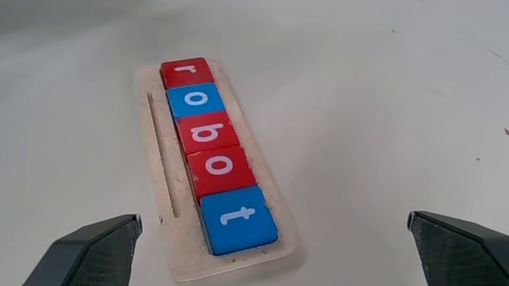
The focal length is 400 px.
Q: The red square tile narrower than 0.06 metres? (yes/no)
A: Yes
Q: To reach the red square tile, which vertical direction in the picture must the small blue square block at (237, 219) travel?
A: Up
Q: Does the small blue square block at (237, 219) measure wider than 0.058 metres? (yes/no)
A: No
